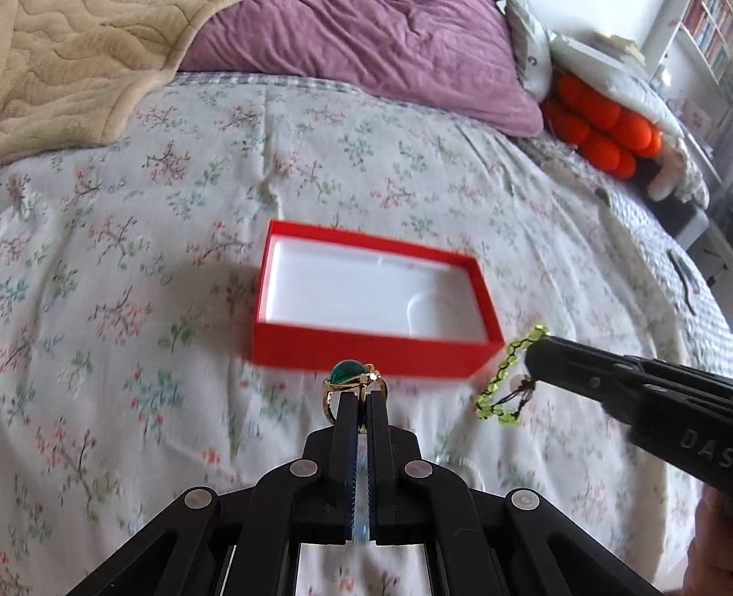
Let me know the depth of pixel (315, 445). I need it in millimeters.

96

Camera distance of pixel (309, 292)? I need it in millimeters.

240

pixel (267, 421) vs pixel (338, 303), which is further away

pixel (338, 303)

Which lies at a shorter distance from the camera: pixel (287, 450) or pixel (181, 547)?

pixel (181, 547)

